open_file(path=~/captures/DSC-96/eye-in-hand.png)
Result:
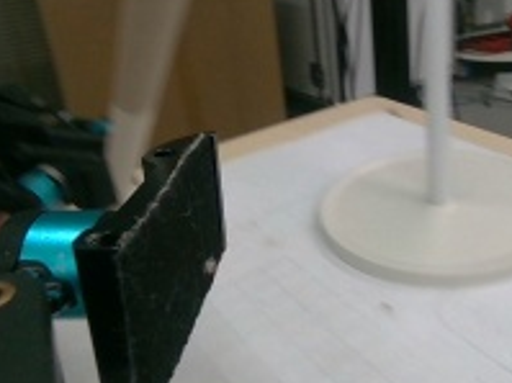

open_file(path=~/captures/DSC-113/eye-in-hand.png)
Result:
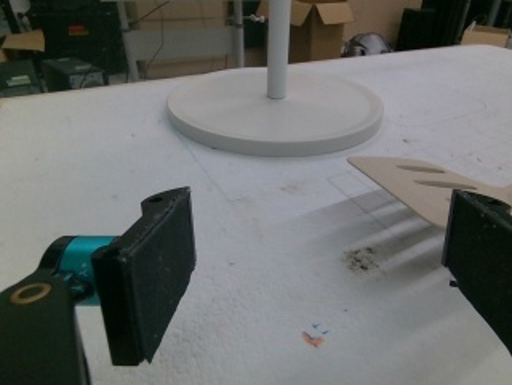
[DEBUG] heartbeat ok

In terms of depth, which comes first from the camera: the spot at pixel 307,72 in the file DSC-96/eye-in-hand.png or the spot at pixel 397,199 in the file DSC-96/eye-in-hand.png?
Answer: the spot at pixel 397,199 in the file DSC-96/eye-in-hand.png
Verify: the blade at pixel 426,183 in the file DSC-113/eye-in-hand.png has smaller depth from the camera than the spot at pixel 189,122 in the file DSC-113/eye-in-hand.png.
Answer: yes
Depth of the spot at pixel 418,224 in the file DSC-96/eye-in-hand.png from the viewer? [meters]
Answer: around 0.44 m
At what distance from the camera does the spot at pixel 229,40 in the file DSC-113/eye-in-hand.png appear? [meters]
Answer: around 1.97 m
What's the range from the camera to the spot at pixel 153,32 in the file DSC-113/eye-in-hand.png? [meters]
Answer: around 1.75 m
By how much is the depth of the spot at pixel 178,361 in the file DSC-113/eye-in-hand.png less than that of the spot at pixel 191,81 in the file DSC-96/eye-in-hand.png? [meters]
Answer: 1.78 m
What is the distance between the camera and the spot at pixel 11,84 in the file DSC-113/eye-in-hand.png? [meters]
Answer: around 1.34 m
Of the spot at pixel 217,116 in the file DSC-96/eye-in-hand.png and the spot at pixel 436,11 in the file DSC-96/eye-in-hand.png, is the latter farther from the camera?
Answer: no
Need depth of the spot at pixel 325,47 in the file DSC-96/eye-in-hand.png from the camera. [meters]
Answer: around 2.25 m
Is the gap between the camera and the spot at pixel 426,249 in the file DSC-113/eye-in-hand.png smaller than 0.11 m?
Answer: no
